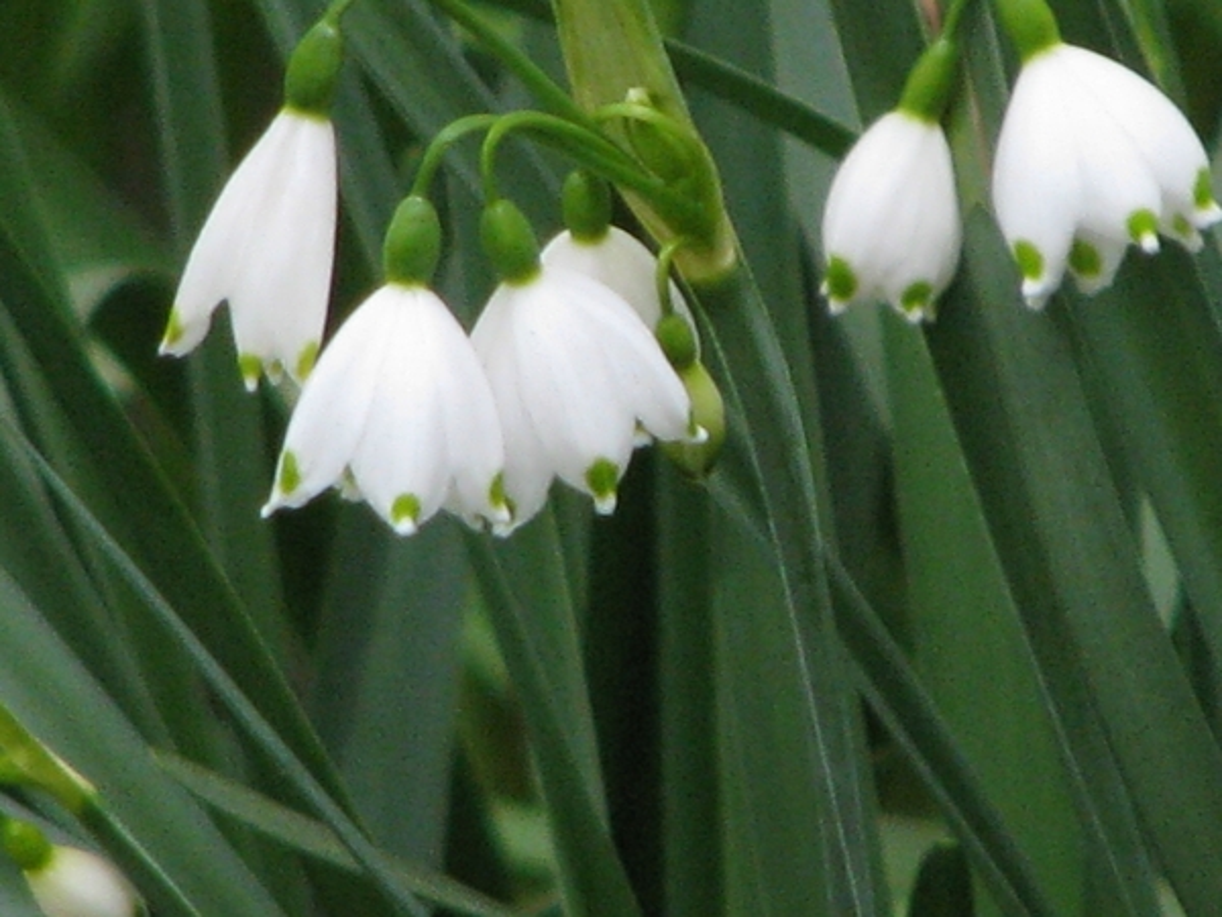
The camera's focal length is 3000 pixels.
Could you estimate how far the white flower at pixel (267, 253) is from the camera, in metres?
Roughly 0.195 m

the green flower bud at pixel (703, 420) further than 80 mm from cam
Yep

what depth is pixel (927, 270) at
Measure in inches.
Roughly 7.7 in

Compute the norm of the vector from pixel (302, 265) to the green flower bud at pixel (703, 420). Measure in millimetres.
Roughly 28 mm

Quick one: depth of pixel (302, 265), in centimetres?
Roughly 19.5 cm

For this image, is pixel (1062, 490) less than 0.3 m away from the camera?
Yep

